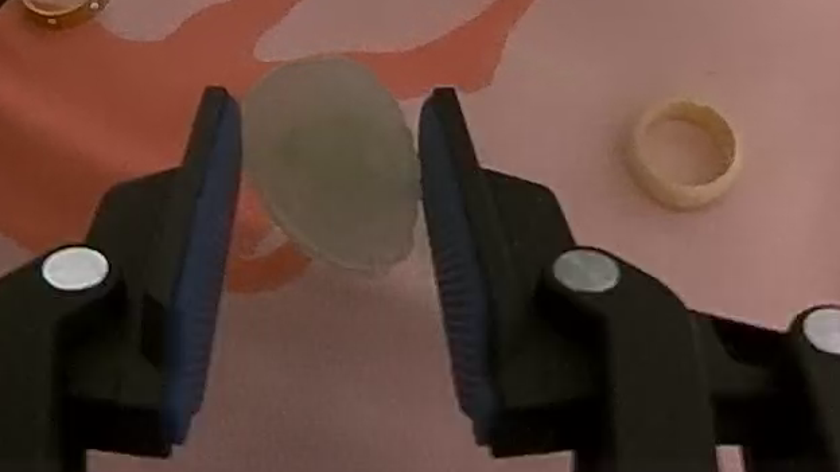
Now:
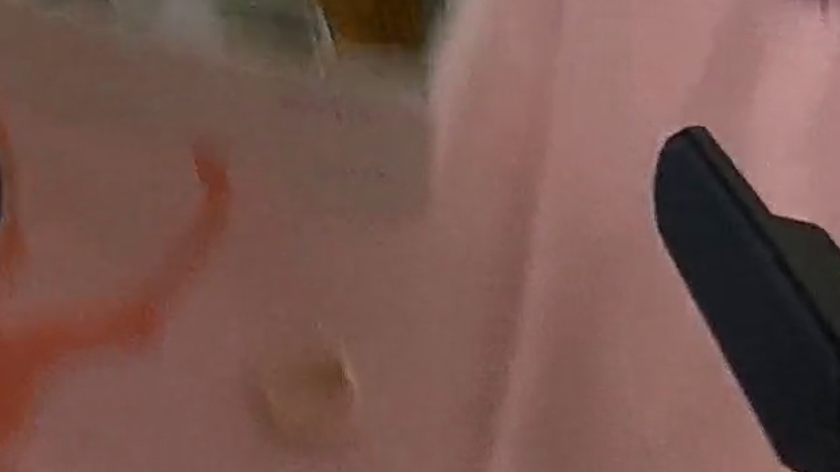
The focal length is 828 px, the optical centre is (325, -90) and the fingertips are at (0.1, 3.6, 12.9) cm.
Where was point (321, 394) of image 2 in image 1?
[697, 148]
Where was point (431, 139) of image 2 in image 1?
out of view
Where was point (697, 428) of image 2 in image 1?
out of view
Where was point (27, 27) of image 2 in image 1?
out of view
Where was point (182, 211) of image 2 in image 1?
out of view
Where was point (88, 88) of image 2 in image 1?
out of view
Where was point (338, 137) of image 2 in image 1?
out of view
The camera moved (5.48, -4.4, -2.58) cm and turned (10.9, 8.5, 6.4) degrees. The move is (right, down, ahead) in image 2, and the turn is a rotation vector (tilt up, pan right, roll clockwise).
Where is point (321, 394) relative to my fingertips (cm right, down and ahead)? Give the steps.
In image 1: (697, 148)
Lens distortion: too large to triangulate
Depth ≈ 16.2 cm
Right of the camera ≈ -0.1 cm
Down from the camera ≈ 10.8 cm
From the fingertips = (right, down, depth) - fingertips = (-0.1, 10.8, 16.2) - (0.1, 3.6, 12.9) = (-0.2, 7.2, 3.3) cm
Would closing now pinch that exact spot? no
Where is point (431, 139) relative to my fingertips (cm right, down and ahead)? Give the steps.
In image 1: out of view, so can't triangulate
Depth ≈ 18.8 cm
Right of the camera ≈ 2.5 cm
Down from the camera ≈ 5.4 cm
From the fingertips = (right, down, depth) - fingertips = (2.5, 5.4, 18.8) - (0.1, 3.6, 12.9) = (2.4, 1.8, 5.9) cm
Would closing now pinch that exact spot? no
